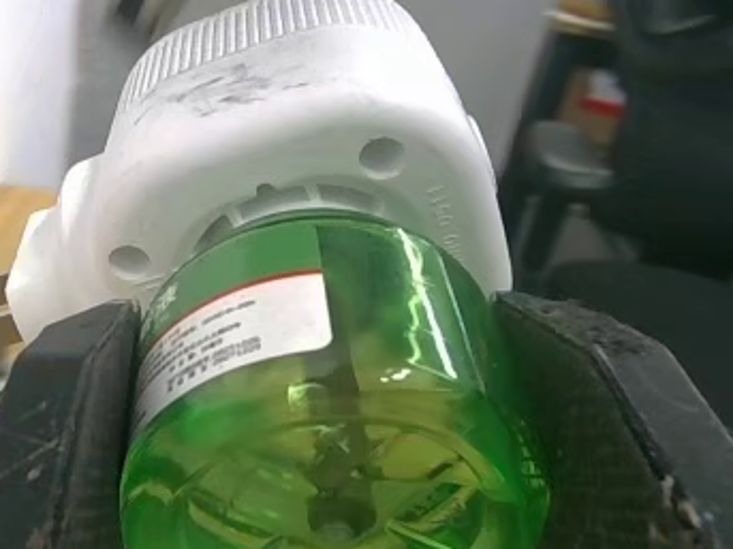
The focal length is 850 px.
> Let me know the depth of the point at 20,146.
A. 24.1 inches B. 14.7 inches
A. 24.1 inches
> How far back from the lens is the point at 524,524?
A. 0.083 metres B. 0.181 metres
A. 0.083 metres
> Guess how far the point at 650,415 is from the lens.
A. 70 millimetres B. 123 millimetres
A. 70 millimetres
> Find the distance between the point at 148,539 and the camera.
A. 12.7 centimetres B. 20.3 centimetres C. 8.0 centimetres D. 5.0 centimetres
C. 8.0 centimetres
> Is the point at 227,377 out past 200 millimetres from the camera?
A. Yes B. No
B. No
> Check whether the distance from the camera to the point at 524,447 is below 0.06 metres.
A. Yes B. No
B. No
